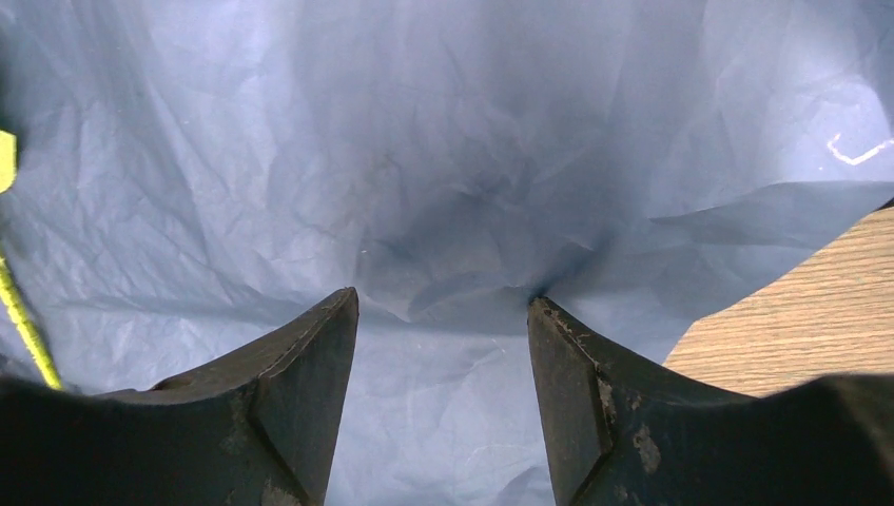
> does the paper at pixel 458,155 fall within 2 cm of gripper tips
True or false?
false
